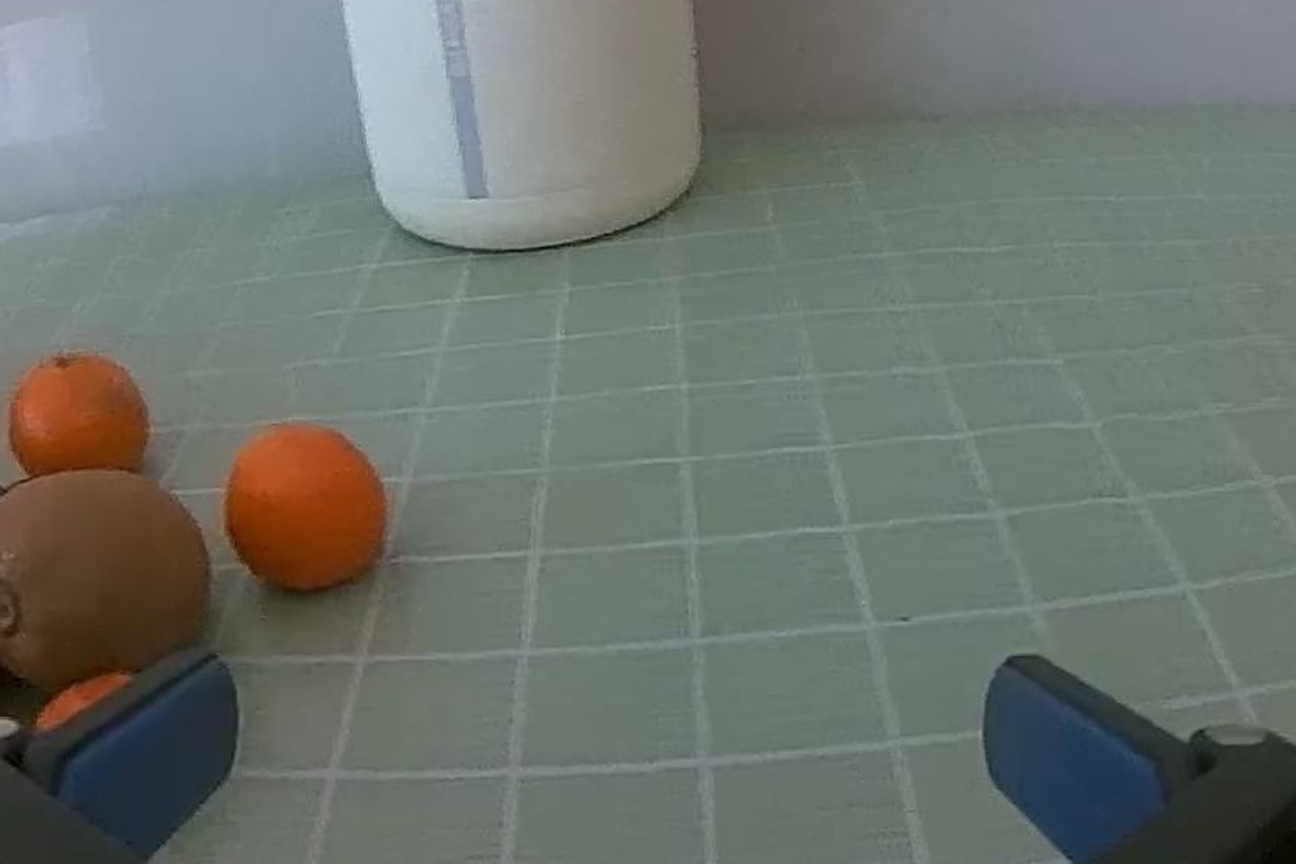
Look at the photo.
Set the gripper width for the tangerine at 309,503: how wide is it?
3.8 centimetres.
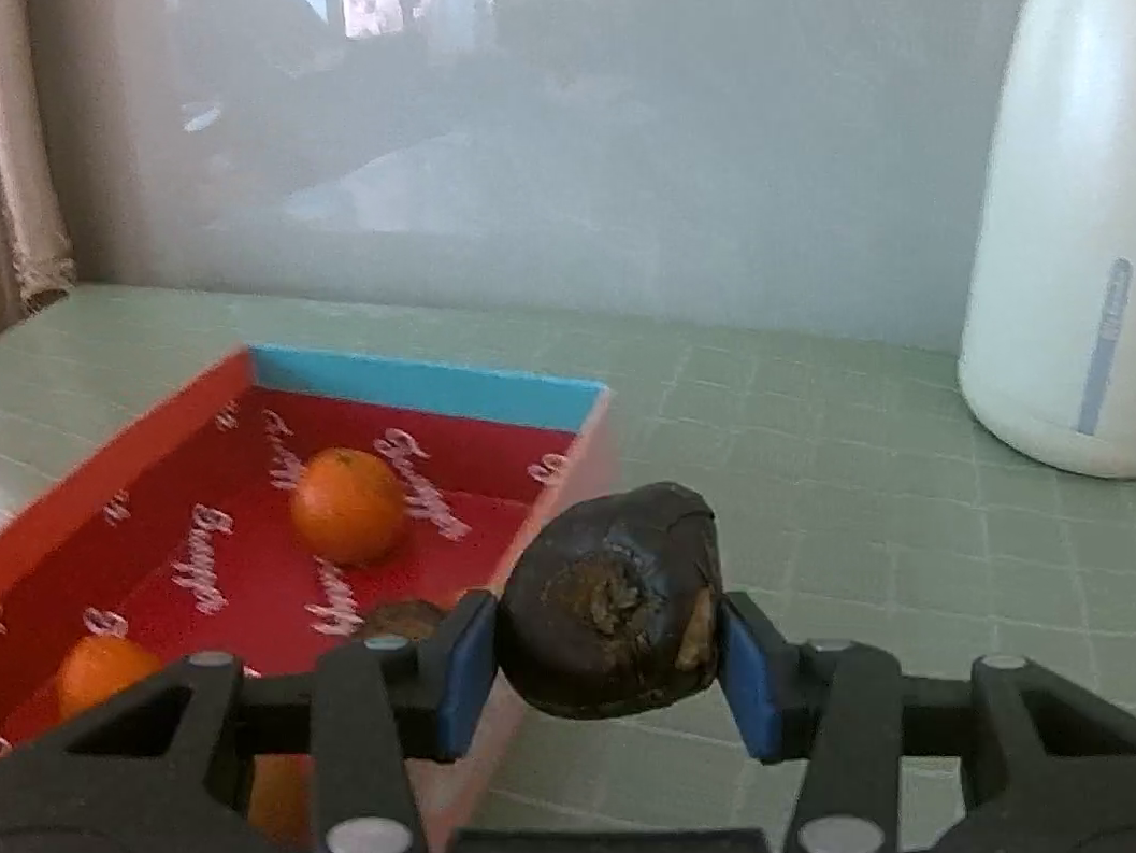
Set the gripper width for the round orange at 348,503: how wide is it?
4.1 centimetres.
